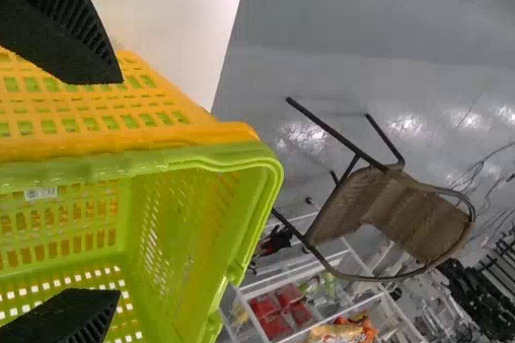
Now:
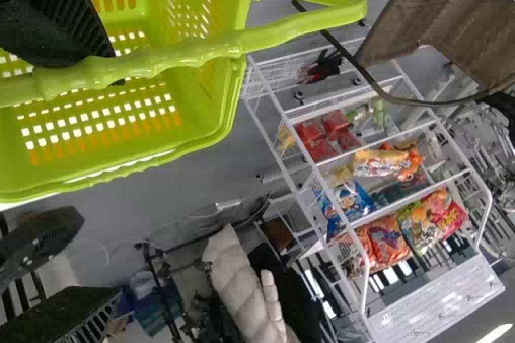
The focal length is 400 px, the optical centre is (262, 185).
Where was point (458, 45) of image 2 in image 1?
[395, 225]
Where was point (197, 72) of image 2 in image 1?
[170, 314]
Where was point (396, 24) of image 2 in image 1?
[340, 211]
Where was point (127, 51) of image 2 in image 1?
[102, 291]
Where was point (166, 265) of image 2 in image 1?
out of view
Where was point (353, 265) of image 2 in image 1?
out of view
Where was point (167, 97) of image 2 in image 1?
[138, 335]
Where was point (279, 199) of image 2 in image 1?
out of view
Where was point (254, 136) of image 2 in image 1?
hidden
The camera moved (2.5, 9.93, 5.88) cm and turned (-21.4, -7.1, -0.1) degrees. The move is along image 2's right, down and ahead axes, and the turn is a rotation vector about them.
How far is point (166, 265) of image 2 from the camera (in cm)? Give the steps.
In image 1: out of view, so can't triangulate
Estimated depth ≈ 319.1 cm
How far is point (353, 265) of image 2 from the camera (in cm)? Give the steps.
In image 1: out of view, so can't triangulate
Estimated depth ≈ 165.9 cm
